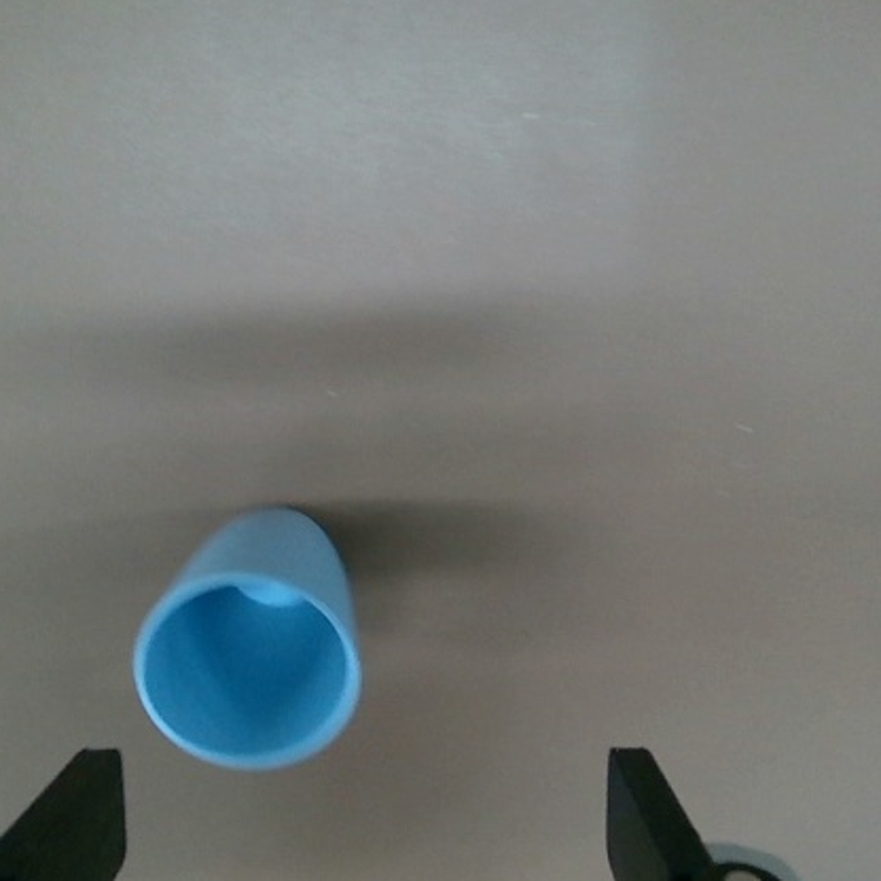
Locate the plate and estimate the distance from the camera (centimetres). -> I can't find the plate in this picture.
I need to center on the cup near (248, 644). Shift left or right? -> Left.
